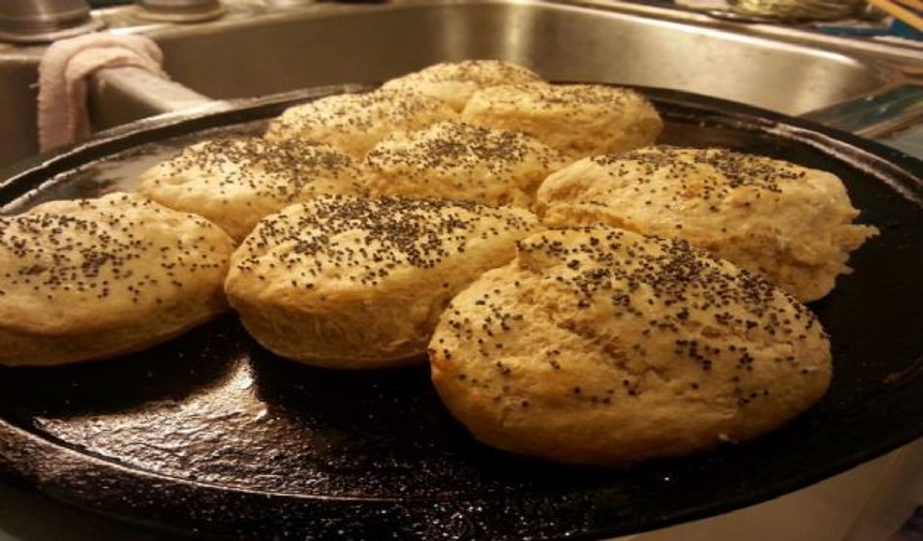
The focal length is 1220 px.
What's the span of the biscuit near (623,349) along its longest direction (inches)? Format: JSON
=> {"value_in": 3.1}
